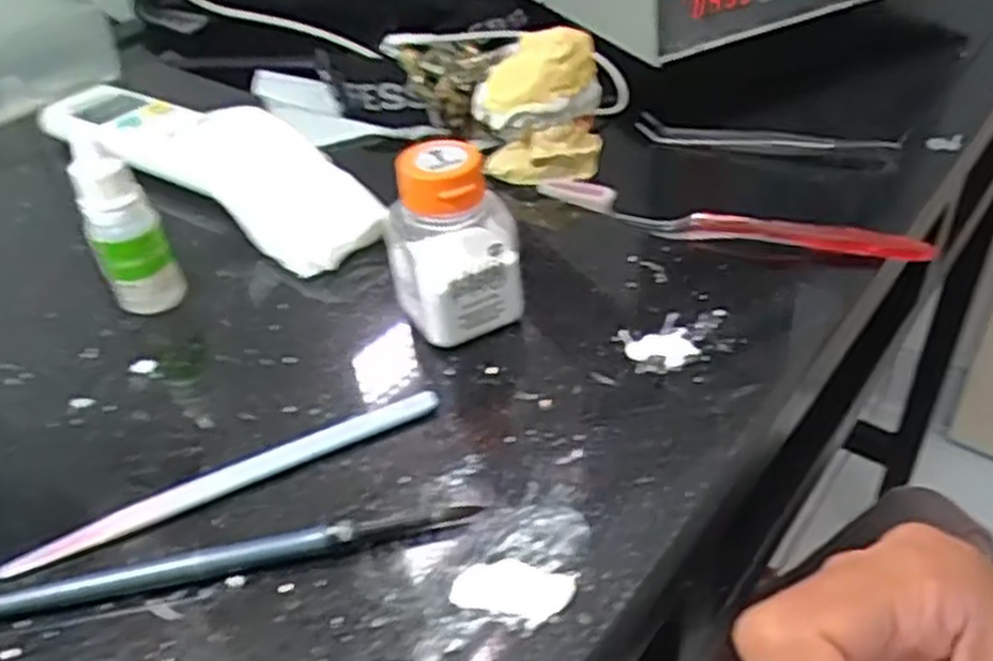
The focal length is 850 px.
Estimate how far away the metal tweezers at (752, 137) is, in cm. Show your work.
Opposite edges: (634, 124), (897, 151)
True size across the line of sight ≈ 15.3 cm
Size in the image = sqrt((897 - 634)^2 + (151 - 124)^2) = 264 px
Distance = focal length * true size / size in the image = 850 * 15.3 / 264 = 49.3 cm
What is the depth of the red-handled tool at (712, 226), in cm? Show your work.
Opposite edges: (536, 189), (934, 257)
True size across the line of sight ≈ 19.7 cm
Size in the image = sqrt((934 - 536)^2 + (257 - 189)^2) = 404 px
Distance = focal length * true size / size in the image = 850 * 19.7 / 404 = 41.4 cm
